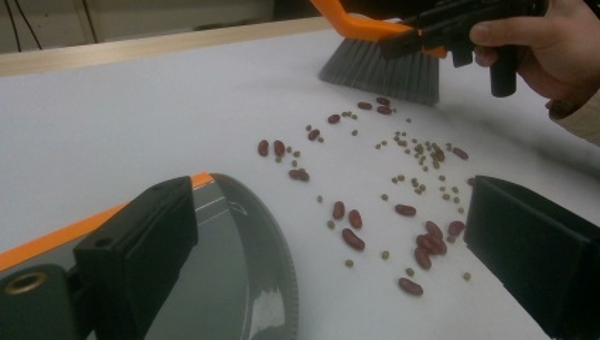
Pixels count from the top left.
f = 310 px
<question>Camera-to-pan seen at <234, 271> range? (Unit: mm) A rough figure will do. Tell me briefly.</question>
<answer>175 mm or so.</answer>
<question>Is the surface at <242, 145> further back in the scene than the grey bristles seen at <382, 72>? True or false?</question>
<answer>false</answer>
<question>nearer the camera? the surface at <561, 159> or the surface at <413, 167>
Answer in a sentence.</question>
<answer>The surface at <413, 167> is nearer.</answer>
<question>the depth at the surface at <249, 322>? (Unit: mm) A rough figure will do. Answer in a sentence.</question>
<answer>It's about 157 mm away.</answer>
